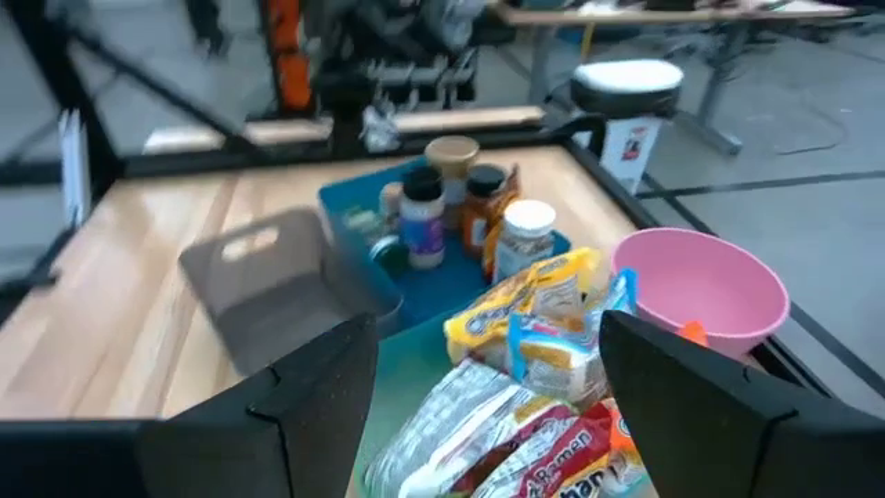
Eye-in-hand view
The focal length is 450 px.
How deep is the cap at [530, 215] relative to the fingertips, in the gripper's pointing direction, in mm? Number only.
307
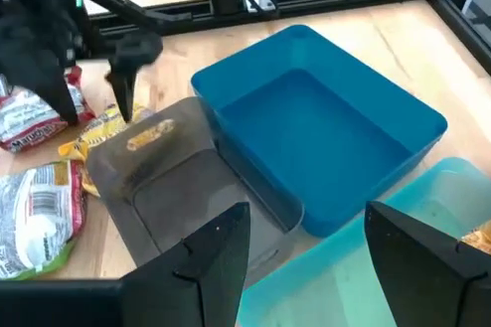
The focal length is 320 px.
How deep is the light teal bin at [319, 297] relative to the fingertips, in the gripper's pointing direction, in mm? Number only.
140
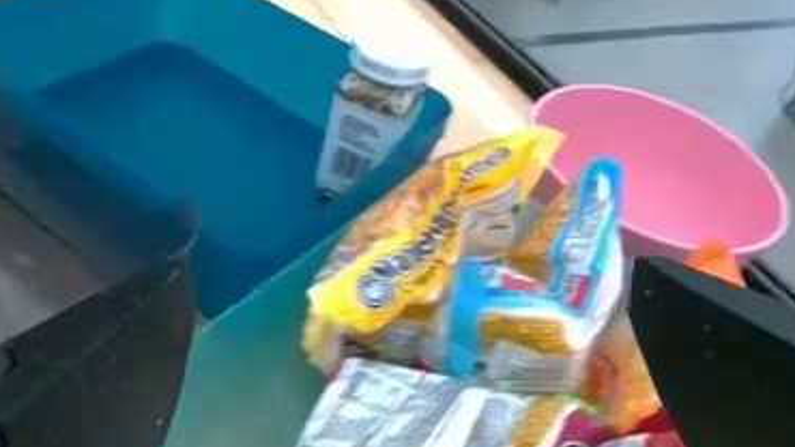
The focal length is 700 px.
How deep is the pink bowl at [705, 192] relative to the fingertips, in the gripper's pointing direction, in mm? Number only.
299
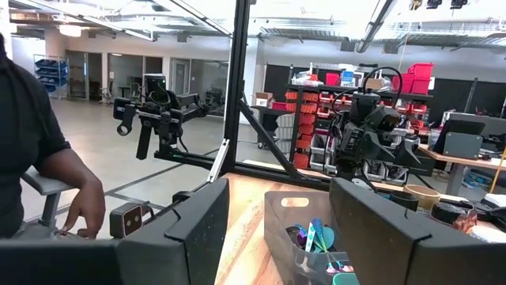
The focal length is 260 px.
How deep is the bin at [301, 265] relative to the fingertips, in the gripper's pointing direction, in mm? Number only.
136
